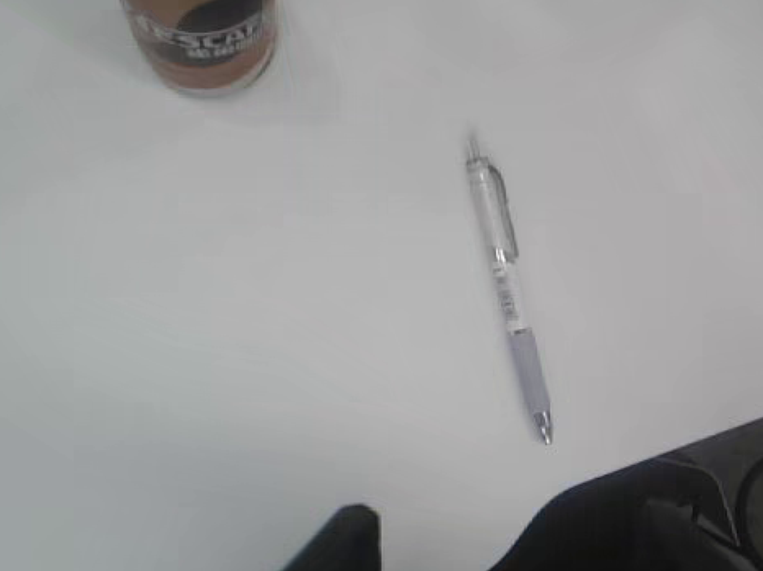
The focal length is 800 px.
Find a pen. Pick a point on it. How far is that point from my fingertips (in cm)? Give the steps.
Where the fingertips would meet: at (509, 562), depth ≈ 12.0 cm
Pen: at (510, 300), depth ≈ 37.5 cm
Forward = object depth - fingertip depth = 37.5 - 12.0 = 25.5 cm
Right of the fingertips ≈ 0.5 cm
Down from the fingertips ≈ -5.5 cm
Distance = √(forward² + right² + down²) = √(25.5² + 0.5² + (-5.5)²) = 26.1 cm
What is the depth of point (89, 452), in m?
0.33
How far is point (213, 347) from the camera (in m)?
0.34
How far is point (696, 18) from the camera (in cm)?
42.1
